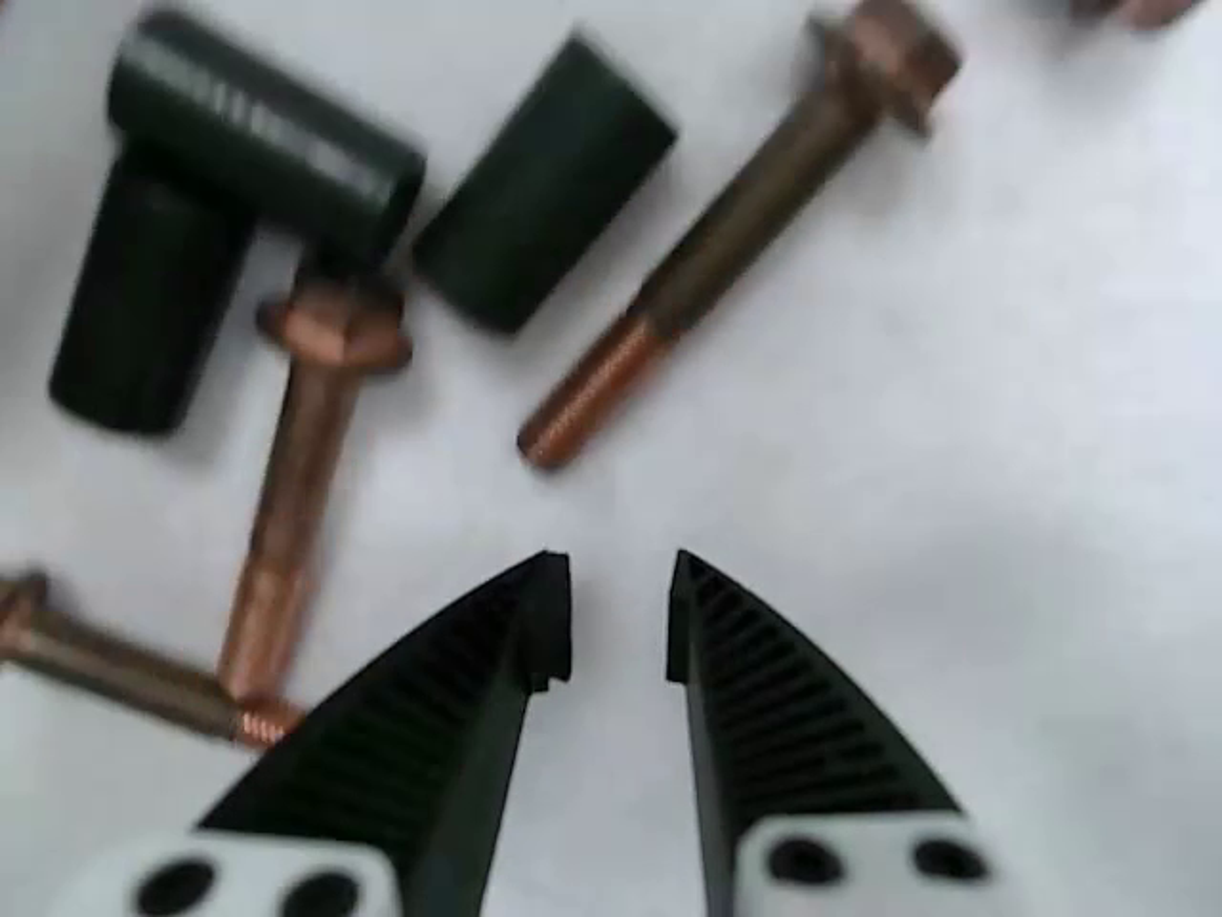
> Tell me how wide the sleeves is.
18 mm.
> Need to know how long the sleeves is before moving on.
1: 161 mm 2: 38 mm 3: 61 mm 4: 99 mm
2
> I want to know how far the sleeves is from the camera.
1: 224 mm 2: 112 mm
2
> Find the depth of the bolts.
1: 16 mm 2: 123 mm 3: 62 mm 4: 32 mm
2
